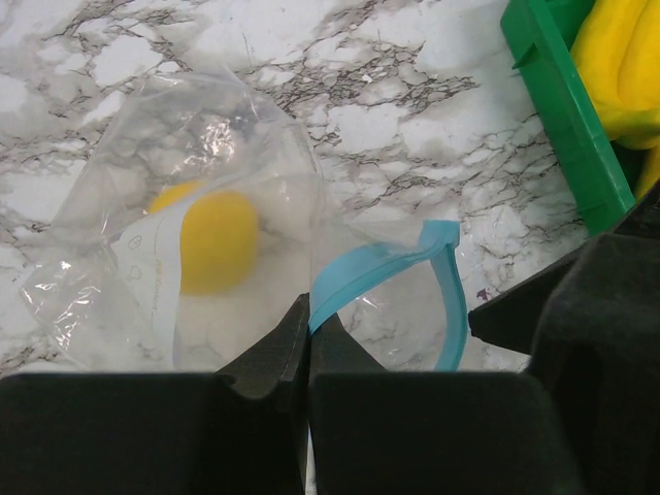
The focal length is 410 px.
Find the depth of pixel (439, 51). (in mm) 332
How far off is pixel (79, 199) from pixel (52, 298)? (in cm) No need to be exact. 8
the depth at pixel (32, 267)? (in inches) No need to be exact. 12
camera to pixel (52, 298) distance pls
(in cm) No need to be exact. 31
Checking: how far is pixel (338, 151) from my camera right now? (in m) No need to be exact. 0.32
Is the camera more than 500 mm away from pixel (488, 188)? Nope
